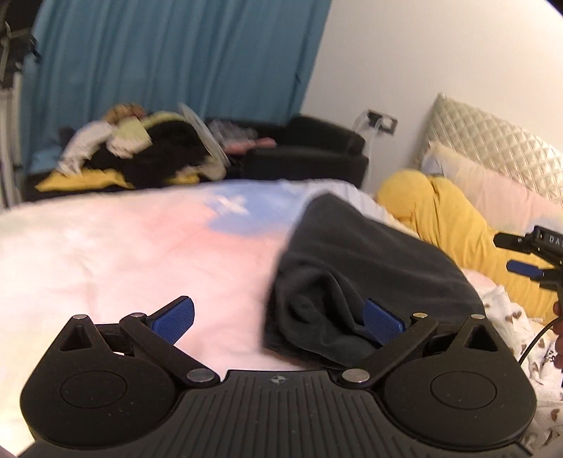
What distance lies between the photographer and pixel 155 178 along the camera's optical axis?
0.84 m

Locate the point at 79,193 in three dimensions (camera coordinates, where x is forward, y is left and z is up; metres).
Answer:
(0.697, 0.661, 0.142)

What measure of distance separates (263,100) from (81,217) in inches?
57.50

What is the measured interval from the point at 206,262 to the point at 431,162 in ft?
3.10

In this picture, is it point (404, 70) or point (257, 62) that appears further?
point (257, 62)

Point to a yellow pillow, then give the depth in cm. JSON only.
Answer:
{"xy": [454, 226], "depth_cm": 61.6}

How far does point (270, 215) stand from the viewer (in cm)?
46.6

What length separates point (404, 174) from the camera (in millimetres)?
792

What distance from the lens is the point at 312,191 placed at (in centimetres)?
60.6

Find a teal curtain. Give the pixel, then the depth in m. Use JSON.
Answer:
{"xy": [176, 53], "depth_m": 1.042}

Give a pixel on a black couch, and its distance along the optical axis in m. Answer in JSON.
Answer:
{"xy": [309, 152], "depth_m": 1.027}

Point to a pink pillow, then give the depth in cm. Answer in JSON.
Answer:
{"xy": [492, 183], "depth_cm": 68.6}

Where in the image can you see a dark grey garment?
(359,260)

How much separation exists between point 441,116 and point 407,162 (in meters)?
0.32

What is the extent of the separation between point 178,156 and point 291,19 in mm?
1191

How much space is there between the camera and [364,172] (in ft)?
4.29

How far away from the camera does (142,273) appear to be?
0.941ft

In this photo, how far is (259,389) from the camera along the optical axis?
56 mm

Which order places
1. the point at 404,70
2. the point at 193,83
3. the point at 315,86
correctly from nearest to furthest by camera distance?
the point at 404,70 → the point at 193,83 → the point at 315,86

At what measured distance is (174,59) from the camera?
3.470 feet

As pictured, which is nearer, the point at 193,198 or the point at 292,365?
the point at 292,365

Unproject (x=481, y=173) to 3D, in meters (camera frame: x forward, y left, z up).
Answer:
(0.721, -0.736, 0.226)
